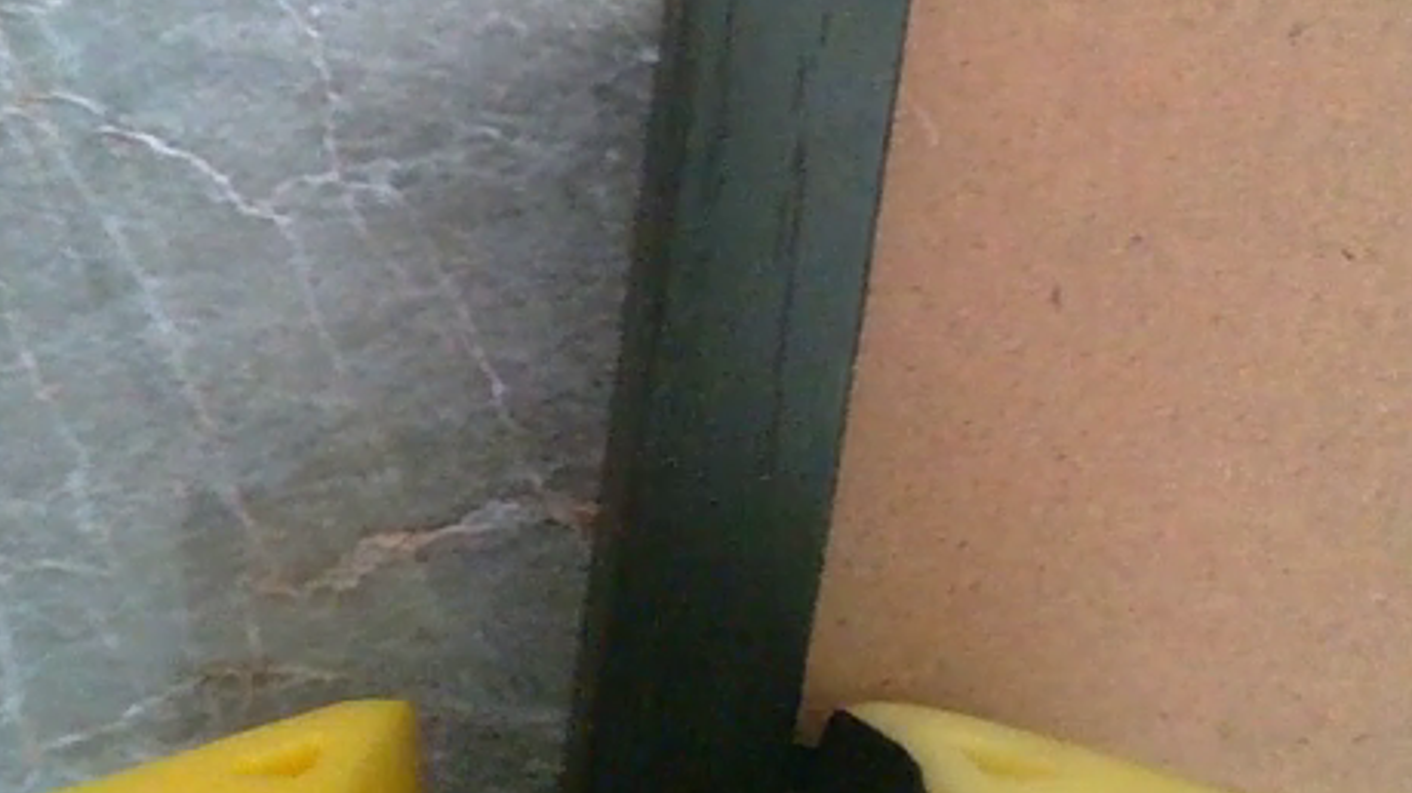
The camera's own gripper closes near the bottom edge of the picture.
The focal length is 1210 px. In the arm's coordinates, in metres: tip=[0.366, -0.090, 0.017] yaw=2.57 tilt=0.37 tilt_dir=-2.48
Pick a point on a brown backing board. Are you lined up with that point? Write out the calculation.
Brown backing board: at (1235, 444)
Going straight down, the gripper lands at: (637, 757)
Gap right in the picture ≈ 0.052 m
Gap up in the picture ≈ 0.021 m
Picture right, in the arm's axes = (cos(yaw), sin(yaw)) = (cos(2.57), sin(2.57)) = (-0.841, 0.541)
Picture up, in the arm's axes = (-sin(yaw), cos(yaw)) = (-0.541, -0.841)
Move = gap right * picture right + gap up * picture up = 0.052 * (-0.841, 0.541) + 0.021 * (-0.541, -0.841) = (-0.055, 0.010) m
New position = tip + move = (0.366, -0.090) + (-0.055, 0.010) = (0.311, -0.080) m
Distance to move = sqrt((-0.055)^2 + 0.010^2) = 0.056 m
Lined up (within 0.02 m)? 0.056 >= 0.02, so no
